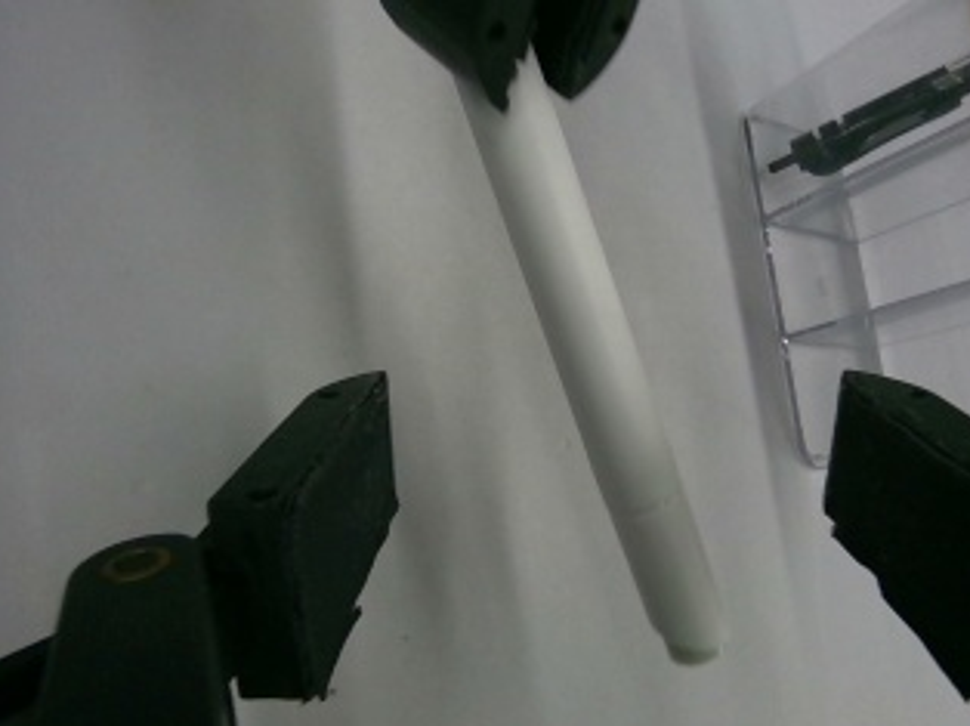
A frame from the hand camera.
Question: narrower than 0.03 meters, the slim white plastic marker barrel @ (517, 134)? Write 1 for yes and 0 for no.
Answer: 1

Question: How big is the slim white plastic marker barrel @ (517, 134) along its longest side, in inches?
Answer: I'd guess 3.5 inches.

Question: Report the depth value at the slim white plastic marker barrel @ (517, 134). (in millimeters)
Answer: Looks like 94 millimeters.

